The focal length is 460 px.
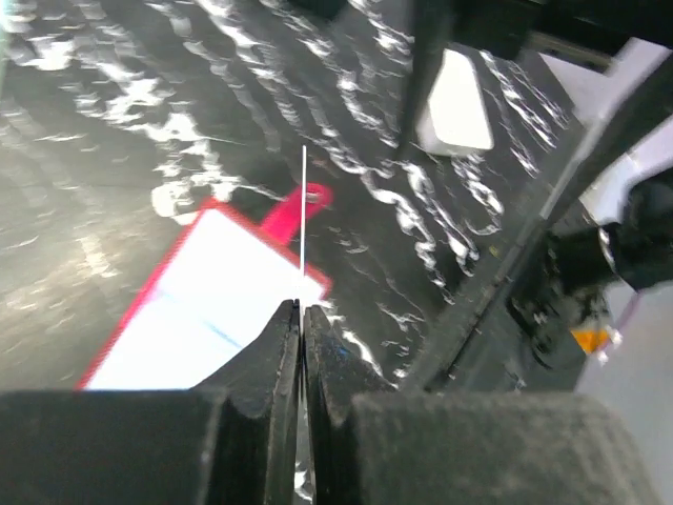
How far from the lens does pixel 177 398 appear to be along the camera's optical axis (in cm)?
3.2

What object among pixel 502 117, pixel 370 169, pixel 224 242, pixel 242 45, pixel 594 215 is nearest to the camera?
pixel 224 242

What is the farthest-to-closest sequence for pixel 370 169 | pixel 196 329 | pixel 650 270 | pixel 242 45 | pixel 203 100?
pixel 650 270 > pixel 370 169 > pixel 242 45 > pixel 203 100 > pixel 196 329

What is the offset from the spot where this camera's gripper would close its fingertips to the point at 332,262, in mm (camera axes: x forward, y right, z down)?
(181, 9, -12)

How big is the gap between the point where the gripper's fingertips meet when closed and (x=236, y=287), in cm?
13.8

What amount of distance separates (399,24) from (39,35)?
1.017 feet

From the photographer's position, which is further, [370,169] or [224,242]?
[370,169]

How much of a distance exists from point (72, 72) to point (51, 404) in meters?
0.289

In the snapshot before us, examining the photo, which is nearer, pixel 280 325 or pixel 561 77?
pixel 280 325

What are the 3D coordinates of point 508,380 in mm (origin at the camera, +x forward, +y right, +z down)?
(406, 150, 112)

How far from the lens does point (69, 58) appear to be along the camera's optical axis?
260 mm

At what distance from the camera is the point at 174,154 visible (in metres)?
0.282

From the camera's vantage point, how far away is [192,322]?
258 mm

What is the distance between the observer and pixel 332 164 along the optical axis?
352 millimetres

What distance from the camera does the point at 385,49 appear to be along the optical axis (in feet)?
1.372

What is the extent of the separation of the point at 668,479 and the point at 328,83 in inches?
21.50

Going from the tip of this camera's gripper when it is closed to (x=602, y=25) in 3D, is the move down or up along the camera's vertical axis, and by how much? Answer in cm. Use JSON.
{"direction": "up", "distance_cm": 11.3}

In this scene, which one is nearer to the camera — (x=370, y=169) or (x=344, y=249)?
(x=344, y=249)

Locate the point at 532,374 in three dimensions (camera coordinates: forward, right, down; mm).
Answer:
(425, 179, 111)

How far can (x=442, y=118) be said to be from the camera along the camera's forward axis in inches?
16.11

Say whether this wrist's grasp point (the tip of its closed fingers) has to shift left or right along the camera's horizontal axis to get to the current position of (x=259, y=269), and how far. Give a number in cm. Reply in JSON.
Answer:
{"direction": "left", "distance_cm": 3.8}

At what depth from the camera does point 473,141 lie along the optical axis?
0.426 m

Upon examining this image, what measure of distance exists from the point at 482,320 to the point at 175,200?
0.280m

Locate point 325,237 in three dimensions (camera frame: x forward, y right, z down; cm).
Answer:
(33.2, -0.9, -1.1)

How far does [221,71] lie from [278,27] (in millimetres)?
71

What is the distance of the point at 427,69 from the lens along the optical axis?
0.761 feet

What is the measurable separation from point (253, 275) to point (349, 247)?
86 mm
